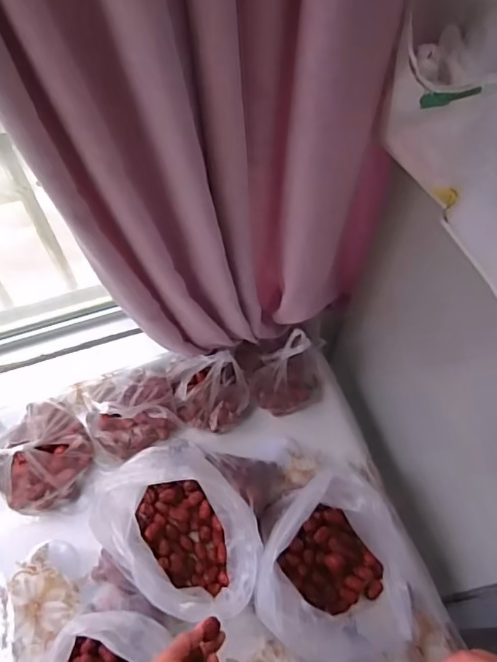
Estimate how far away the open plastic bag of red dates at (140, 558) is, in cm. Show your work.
Endpoints: (118, 467), (243, 610)
Physical span ≈ 27.1 cm
Span in pixels = √((243 - 118)² + (610 - 467)²) = 190 px
Focal length ≈ 520 px
Distance = focal length × physical span / span in pixels = 520 × 27.1 / 190 = 74.2 cm
